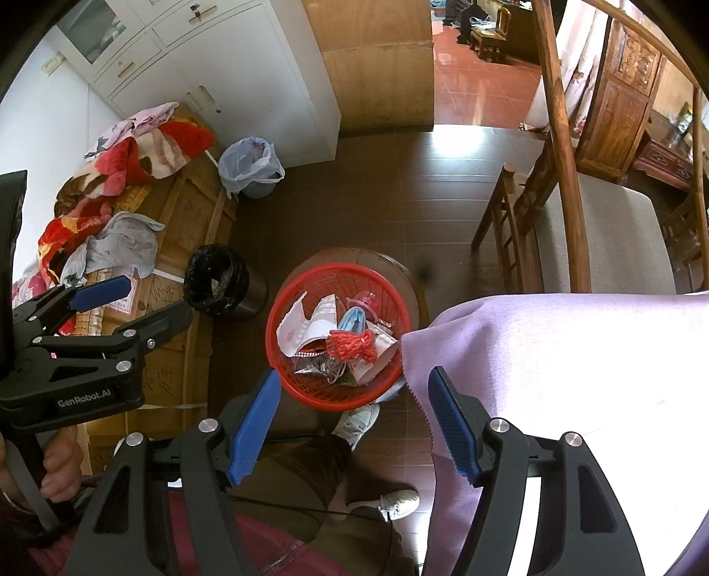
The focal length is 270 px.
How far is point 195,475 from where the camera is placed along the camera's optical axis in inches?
2.01

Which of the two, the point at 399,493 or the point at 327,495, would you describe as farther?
the point at 399,493

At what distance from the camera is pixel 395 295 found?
37.0 centimetres

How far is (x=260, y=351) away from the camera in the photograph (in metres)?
0.990

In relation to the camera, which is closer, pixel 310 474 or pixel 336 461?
pixel 310 474

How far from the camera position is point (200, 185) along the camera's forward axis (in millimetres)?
894

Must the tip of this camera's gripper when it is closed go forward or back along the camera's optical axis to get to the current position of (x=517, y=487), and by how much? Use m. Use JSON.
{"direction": "back", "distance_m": 0.082}

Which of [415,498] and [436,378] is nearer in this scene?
[436,378]

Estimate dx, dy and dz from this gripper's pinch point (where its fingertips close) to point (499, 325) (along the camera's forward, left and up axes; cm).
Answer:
(2.4, -8.8, 2.2)

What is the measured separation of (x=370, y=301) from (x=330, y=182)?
91.9 centimetres

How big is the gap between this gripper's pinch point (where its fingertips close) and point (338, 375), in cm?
28.8

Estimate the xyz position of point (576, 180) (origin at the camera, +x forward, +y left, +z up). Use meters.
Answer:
(0.275, -0.326, 0.180)

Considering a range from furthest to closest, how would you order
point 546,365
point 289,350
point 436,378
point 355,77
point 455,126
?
point 455,126
point 355,77
point 289,350
point 546,365
point 436,378

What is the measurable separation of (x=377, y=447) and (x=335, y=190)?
104.6 cm

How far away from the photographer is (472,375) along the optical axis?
159 millimetres

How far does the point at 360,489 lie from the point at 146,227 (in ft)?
3.636

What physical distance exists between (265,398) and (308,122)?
1.158 meters

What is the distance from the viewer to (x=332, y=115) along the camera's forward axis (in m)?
1.101

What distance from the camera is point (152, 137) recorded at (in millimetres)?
562

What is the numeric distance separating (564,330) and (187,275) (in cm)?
102.8

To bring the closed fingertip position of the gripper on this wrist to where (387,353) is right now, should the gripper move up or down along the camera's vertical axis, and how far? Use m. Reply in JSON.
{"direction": "down", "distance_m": 0.039}

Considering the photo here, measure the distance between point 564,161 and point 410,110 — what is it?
1.242m

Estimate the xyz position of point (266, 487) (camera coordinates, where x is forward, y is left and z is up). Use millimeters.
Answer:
(313, 128, -268)

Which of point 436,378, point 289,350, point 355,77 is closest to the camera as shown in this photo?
point 436,378

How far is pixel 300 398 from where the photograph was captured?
0.352m

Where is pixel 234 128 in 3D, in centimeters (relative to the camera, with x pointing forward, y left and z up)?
(91.1, 52.0, 74.2)

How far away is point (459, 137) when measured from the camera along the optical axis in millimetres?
1159
